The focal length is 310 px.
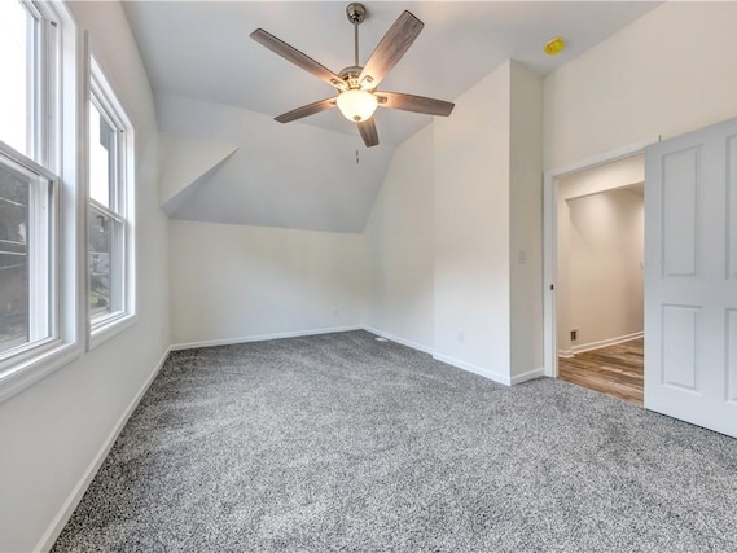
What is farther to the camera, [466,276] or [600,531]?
[466,276]

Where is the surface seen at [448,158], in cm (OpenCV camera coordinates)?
(92, -133, 343)

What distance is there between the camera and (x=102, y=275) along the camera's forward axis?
220cm

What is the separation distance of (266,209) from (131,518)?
13.2ft

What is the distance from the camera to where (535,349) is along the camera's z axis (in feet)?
9.71

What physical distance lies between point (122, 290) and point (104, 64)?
60.0 inches

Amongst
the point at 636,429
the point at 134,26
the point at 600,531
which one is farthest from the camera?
the point at 134,26

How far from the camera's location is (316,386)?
2.96m

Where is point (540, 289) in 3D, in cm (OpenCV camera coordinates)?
(174, 13, 300)

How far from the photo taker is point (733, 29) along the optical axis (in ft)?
5.94

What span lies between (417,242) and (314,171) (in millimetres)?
1847

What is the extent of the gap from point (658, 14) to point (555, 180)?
1.29 meters

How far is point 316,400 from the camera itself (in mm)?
2622

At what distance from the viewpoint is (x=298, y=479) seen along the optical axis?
1.61 m

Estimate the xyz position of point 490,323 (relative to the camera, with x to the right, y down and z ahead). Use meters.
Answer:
(1.22, 0.46, 2.99)

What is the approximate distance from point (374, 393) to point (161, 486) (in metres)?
1.57

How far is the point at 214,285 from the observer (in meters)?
4.77

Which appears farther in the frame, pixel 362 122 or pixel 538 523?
pixel 362 122

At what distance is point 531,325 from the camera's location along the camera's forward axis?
9.65 ft

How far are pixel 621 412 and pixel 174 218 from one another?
5443 mm

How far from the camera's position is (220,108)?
3582 millimetres

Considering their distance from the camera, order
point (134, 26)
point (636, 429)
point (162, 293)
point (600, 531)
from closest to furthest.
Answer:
1. point (600, 531)
2. point (636, 429)
3. point (134, 26)
4. point (162, 293)
